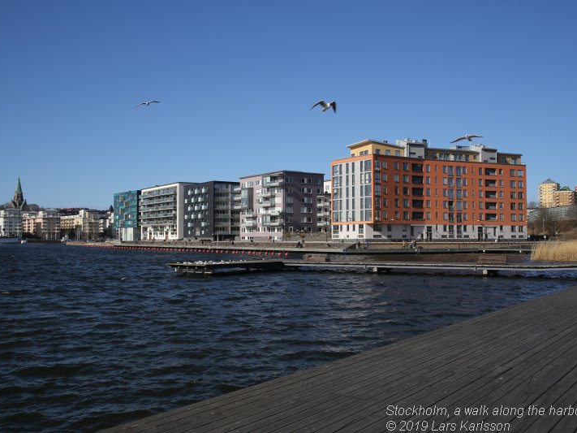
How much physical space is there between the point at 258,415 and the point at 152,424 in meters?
1.53

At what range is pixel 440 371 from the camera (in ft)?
30.7

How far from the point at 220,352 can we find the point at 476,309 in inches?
616

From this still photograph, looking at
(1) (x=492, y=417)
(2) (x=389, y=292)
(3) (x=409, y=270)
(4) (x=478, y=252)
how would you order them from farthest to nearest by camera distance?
(4) (x=478, y=252), (3) (x=409, y=270), (2) (x=389, y=292), (1) (x=492, y=417)

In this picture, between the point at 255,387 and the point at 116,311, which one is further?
the point at 116,311

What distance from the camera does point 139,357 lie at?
16399mm

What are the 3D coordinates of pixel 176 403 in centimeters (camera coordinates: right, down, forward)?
(-282, 470, 1198)

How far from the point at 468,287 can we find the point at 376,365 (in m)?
29.7

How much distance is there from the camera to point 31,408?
11857mm

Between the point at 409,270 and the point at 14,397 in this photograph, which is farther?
the point at 409,270

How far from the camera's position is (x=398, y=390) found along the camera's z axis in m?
8.21

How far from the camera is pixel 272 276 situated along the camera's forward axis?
4956 cm

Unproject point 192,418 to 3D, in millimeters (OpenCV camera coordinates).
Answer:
(-1411, 2977, 7022)

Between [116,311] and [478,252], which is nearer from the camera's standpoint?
[116,311]

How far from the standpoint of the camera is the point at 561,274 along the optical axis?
4594cm

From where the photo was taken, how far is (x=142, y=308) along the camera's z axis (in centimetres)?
2777

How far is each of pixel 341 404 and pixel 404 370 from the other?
8.39ft

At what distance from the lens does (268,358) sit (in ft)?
52.0

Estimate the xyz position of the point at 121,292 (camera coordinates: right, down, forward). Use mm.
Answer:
(-12735, 5760, 36164)

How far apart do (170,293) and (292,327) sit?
53.5 feet

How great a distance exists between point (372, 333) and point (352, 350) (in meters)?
3.34

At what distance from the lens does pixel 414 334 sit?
765 inches

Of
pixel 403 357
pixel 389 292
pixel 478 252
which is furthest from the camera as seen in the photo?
pixel 478 252
